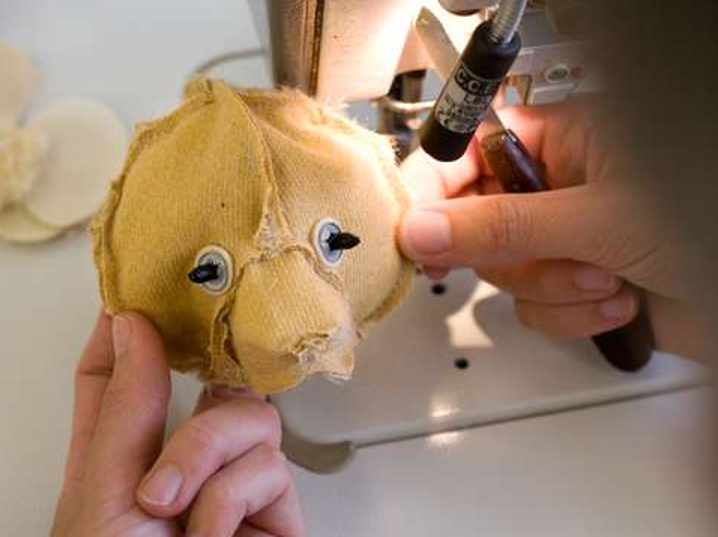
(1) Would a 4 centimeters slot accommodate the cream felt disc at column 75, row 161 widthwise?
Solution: no
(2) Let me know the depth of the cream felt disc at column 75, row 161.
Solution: It's 41 centimeters away.
